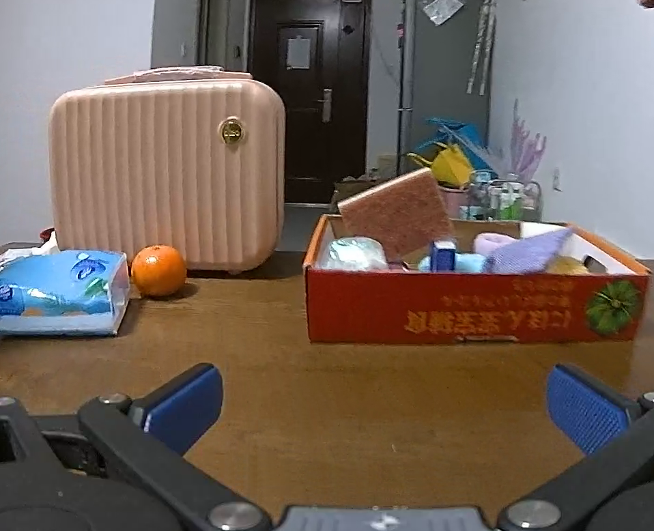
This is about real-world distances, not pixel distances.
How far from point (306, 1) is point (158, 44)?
2289 millimetres

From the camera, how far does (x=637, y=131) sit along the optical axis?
124.0 centimetres

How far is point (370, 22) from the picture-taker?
4422 mm

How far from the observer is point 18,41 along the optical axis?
2.52 metres

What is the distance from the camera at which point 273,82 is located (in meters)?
4.66

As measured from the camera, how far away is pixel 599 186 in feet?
4.92

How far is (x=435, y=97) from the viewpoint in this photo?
9.726 feet

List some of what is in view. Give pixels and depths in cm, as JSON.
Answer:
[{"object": "blue tissue pack", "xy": [59, 291], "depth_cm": 43.1}, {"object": "red cardboard box", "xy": [475, 315], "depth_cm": 43.4}, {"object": "pink hard case", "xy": [168, 175], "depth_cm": 58.1}, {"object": "pink-brown sponge", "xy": [396, 213], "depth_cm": 48.9}, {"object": "pale wrapped ball", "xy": [356, 254], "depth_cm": 44.7}, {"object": "purple cloth", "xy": [526, 250], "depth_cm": 43.4}]

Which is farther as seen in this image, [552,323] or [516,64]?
[516,64]

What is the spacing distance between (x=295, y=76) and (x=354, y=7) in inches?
34.58

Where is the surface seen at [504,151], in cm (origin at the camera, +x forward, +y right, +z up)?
(263.0, 96.6, 62.6)

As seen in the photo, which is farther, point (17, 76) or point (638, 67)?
point (17, 76)

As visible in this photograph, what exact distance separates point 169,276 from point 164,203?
0.10 meters

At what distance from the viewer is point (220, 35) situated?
12.579 feet

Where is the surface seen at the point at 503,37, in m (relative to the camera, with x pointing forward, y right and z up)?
(2.591, 0.986, 1.309)

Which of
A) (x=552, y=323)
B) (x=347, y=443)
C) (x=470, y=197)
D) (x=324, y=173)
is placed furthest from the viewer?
(x=324, y=173)

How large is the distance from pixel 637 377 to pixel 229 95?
506mm

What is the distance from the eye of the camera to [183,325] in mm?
486
